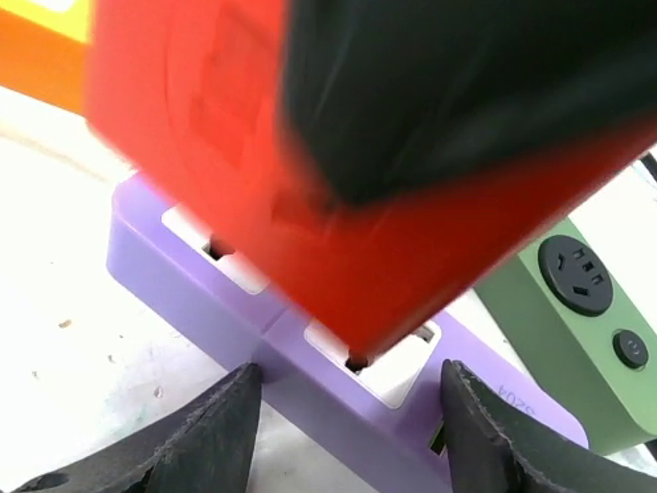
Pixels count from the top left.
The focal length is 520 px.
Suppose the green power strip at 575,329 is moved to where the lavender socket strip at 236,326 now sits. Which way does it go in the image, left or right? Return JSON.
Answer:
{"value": "left"}
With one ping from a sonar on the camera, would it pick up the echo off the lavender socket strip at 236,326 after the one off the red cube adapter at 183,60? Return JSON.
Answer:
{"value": "yes"}
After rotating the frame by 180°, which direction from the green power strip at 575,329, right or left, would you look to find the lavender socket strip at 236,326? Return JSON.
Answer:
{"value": "right"}
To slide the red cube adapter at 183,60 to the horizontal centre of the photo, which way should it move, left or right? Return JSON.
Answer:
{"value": "right"}
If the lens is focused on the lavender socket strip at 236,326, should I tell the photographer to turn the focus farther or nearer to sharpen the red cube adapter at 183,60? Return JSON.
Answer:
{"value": "nearer"}
